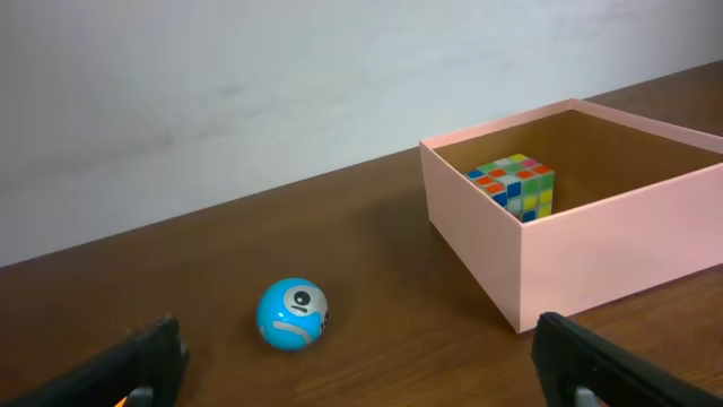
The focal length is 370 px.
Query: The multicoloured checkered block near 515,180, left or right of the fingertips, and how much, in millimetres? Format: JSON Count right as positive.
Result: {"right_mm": 154}
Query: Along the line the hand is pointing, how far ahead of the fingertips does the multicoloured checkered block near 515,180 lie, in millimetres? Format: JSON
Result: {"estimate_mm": 270}
